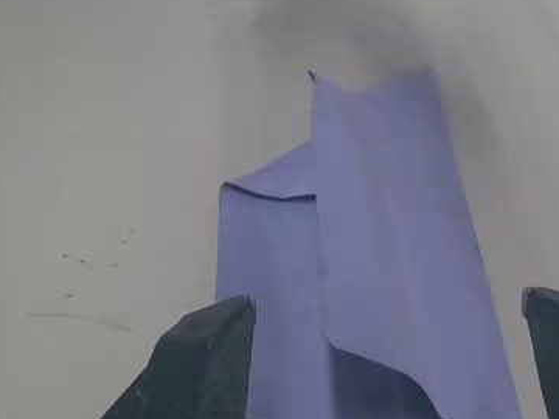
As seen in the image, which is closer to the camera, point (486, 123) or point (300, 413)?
point (300, 413)

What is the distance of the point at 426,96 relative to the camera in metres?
0.213

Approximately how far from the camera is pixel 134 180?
0.180 m

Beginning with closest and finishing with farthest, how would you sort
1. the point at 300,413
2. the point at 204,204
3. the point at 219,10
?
the point at 300,413
the point at 204,204
the point at 219,10

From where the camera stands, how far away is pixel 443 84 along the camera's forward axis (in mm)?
219

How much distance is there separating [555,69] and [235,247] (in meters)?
0.154

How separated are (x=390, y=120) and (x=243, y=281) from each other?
0.081 meters

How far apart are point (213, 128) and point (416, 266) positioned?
0.079 meters

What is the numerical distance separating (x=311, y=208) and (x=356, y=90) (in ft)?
0.196

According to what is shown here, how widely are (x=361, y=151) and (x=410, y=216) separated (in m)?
0.028

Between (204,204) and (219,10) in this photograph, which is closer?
(204,204)

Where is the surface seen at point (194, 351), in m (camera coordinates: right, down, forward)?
(-0.010, 0.018, 0.075)

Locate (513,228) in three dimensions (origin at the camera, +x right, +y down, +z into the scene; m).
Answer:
(0.070, 0.006, 0.177)

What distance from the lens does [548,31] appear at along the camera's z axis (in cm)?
24.9

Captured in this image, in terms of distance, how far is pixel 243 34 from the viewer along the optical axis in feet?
0.749

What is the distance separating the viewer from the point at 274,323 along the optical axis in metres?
0.145

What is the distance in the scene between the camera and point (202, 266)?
16.3 centimetres

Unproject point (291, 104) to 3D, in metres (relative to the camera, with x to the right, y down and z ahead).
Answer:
(0.004, -0.034, 0.204)

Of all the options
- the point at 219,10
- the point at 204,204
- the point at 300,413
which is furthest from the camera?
the point at 219,10

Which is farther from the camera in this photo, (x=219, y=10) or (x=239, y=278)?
(x=219, y=10)

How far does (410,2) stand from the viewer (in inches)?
9.97

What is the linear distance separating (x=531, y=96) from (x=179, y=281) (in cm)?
14.7

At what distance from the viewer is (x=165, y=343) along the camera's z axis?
0.256 feet
